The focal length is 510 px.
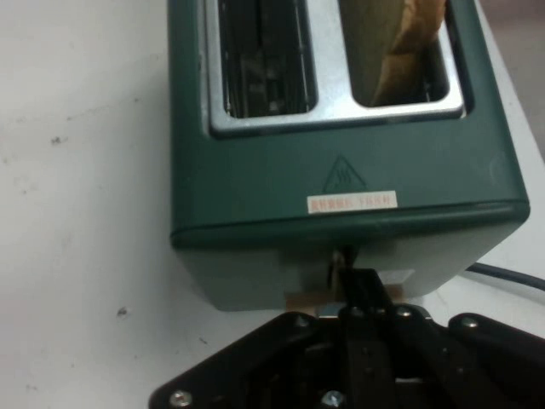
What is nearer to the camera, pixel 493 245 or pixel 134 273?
pixel 493 245

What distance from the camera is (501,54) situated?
1.060m

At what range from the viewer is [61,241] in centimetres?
34.4

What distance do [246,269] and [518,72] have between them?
1016 millimetres

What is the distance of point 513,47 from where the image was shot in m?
1.064

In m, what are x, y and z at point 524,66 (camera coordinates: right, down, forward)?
(0.505, -0.278, 1.047)

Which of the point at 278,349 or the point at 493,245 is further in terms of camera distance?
the point at 493,245

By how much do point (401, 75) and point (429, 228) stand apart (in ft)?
0.219

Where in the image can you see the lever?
[335, 271]

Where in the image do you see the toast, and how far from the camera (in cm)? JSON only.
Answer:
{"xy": [411, 43], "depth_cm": 19.5}

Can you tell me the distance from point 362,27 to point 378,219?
4.03 inches

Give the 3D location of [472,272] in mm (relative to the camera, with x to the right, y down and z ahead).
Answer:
(126, 43, 329)

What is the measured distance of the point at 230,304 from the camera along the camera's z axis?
289mm

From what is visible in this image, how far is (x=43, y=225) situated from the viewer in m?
0.348

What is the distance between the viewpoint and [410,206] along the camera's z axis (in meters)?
0.176

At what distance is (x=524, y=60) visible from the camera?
105.2cm

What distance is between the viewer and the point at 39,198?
0.356 metres

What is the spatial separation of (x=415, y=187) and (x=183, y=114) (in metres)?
0.088

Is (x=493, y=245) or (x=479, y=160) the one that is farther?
(x=493, y=245)
